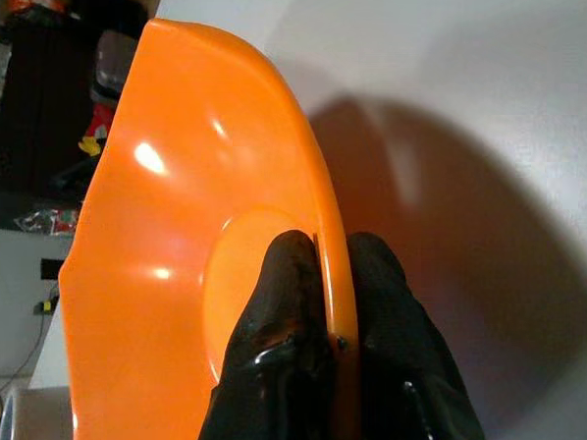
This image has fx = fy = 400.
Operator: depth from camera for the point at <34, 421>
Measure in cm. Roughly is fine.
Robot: 24 centimetres
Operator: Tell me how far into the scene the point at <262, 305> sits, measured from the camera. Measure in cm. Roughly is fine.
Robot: 7 centimetres
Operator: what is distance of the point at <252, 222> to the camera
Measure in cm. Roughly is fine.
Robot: 17 centimetres
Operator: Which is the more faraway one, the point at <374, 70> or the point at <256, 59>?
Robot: the point at <374, 70>
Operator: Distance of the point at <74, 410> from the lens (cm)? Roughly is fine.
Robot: 19 centimetres
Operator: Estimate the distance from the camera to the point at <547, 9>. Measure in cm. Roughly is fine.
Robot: 9 centimetres
